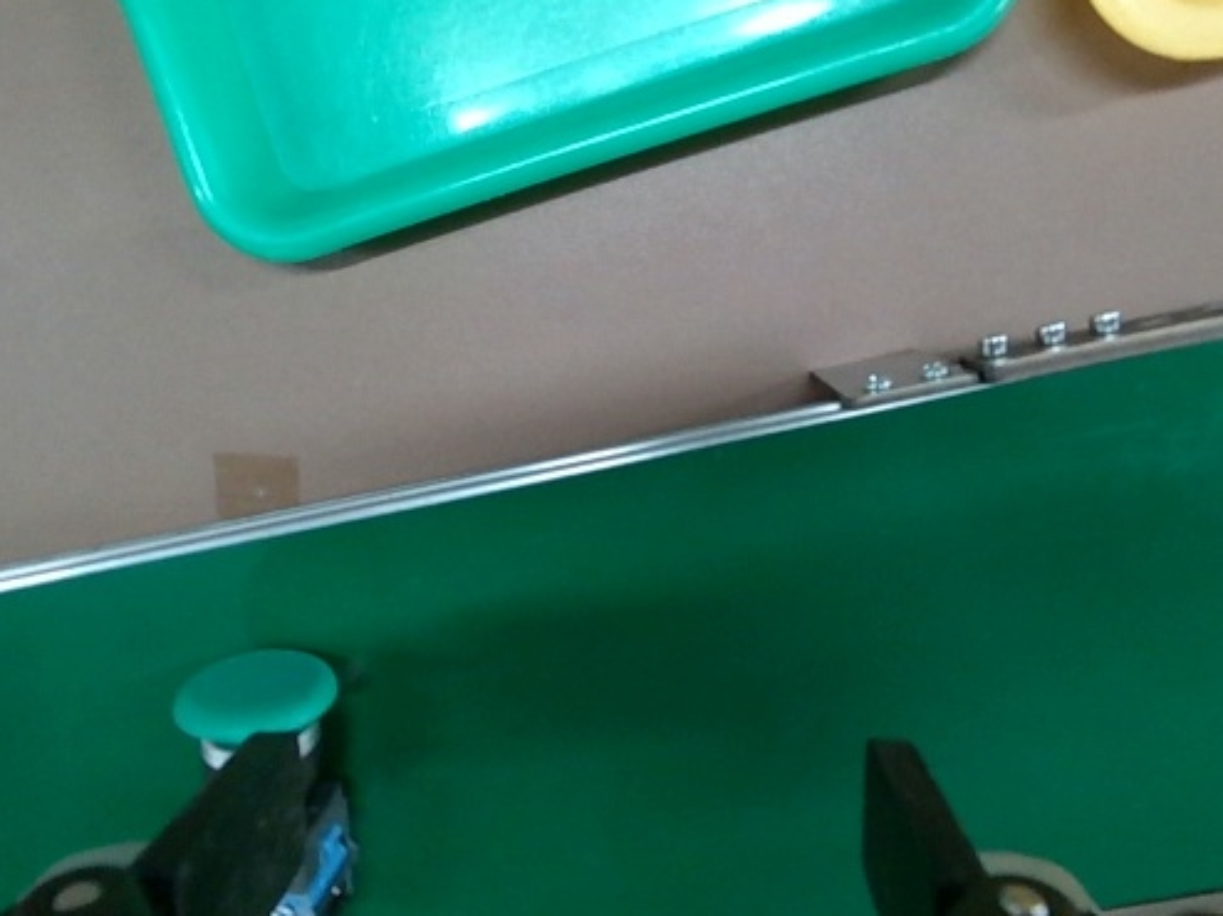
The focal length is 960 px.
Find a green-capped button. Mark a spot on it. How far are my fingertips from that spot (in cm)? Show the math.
Where the fingertips would meet: at (591, 763), depth ≈ 16.4 cm
Green-capped button: at (248, 694), depth ≈ 24.7 cm
Forward = object depth - fingertip depth = 24.7 - 16.4 = 8.3 cm
Right of the fingertips ≈ -9.4 cm
Down from the fingertips ≈ 1.3 cm
Distance = √(forward² + right² + down²) = √(8.3² + (-9.4)² + 1.3²) = 12.6 cm
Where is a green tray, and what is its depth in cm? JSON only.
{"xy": [404, 21], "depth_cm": 29.6}
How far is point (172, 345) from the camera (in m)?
0.318
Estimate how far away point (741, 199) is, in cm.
30.1
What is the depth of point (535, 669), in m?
0.255
